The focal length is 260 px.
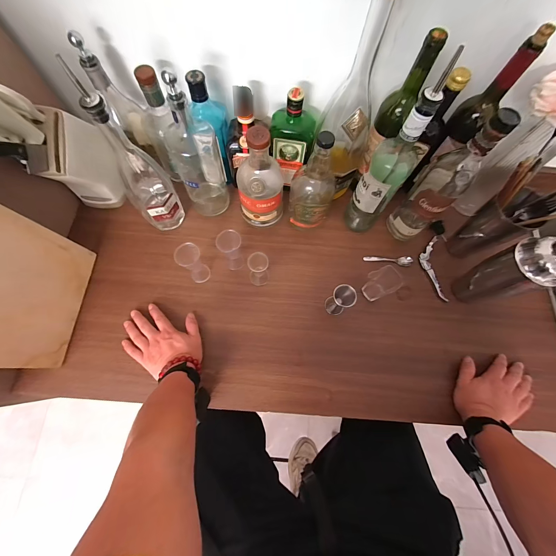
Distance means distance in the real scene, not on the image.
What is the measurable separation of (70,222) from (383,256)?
725mm

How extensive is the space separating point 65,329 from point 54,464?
1.014m

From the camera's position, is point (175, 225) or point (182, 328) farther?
point (175, 225)

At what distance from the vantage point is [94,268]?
563 mm

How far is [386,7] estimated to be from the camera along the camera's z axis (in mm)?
338

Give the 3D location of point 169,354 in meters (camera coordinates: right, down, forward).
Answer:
(-0.198, 0.141, 0.477)

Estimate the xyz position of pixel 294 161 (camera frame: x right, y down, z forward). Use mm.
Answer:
(36, -250, 558)

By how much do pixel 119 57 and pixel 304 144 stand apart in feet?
1.215

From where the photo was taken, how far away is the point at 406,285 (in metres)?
0.589

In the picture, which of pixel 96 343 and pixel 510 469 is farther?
pixel 96 343

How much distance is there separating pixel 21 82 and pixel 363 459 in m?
0.940

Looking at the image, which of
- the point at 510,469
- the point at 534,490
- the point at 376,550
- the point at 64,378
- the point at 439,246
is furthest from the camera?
the point at 439,246

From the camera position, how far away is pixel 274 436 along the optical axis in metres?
1.141

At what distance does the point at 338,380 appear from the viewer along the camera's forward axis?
0.512 metres

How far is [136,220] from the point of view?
604 mm

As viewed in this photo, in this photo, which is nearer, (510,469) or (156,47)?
(510,469)

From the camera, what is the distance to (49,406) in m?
1.119

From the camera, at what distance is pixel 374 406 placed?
493mm

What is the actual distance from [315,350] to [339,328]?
0.071 m

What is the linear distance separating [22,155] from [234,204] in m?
0.363

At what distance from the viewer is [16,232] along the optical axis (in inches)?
16.77

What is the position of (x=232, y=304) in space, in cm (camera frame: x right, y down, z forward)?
(-9.6, 5.6, 55.1)

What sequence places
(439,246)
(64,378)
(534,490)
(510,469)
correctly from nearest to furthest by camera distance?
1. (534,490)
2. (510,469)
3. (64,378)
4. (439,246)
